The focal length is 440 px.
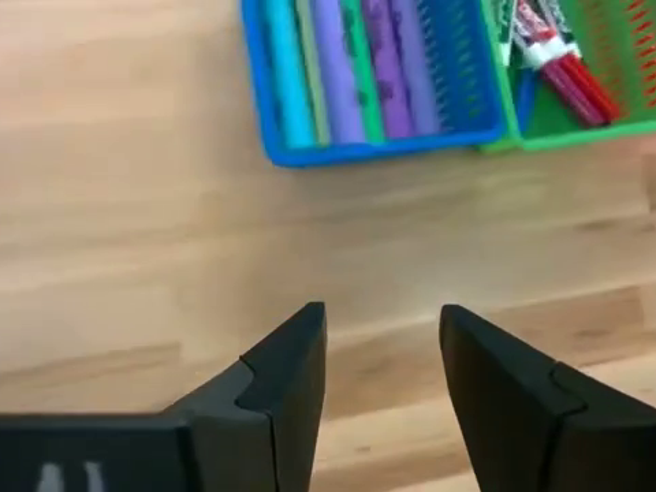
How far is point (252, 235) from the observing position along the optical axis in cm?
24.4

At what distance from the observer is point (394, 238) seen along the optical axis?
0.254 m

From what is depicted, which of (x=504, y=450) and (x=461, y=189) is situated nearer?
(x=504, y=450)

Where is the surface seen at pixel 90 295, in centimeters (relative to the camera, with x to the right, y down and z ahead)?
(-12.1, 2.5, 23.1)

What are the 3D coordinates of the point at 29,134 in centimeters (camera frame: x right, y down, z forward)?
(-15.3, -5.7, 23.4)

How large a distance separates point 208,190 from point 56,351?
0.363 ft

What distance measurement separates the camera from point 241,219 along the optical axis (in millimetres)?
244

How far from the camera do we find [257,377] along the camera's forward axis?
2.67 inches

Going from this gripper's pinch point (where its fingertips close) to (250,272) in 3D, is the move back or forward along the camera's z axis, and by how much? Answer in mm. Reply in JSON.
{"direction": "forward", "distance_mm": 133}

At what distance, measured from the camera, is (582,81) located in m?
0.243

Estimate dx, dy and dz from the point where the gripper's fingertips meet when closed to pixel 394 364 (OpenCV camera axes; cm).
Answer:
(2.2, 4.7, 13.9)

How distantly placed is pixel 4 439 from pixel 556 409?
62 mm

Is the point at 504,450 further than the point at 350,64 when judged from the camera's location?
No

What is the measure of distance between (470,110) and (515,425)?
18.7 centimetres

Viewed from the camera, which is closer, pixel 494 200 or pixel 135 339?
pixel 135 339

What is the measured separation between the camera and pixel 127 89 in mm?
242

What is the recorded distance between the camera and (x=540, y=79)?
256mm

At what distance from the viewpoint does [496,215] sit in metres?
0.263

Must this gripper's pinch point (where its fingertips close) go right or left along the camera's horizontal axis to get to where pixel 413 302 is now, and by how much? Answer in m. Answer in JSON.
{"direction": "right", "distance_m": 0.033}

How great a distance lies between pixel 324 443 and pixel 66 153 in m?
0.205

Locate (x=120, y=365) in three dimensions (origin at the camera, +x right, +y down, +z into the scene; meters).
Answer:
(-0.105, 0.061, 0.230)

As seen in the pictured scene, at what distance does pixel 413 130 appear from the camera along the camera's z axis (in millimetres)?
240

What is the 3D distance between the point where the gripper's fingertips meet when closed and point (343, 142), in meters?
0.139

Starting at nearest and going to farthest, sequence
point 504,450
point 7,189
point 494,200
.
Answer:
1. point 504,450
2. point 7,189
3. point 494,200

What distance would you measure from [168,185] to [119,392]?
110 mm

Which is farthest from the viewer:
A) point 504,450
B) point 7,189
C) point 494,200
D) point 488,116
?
point 494,200

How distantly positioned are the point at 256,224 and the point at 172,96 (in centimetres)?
8.3
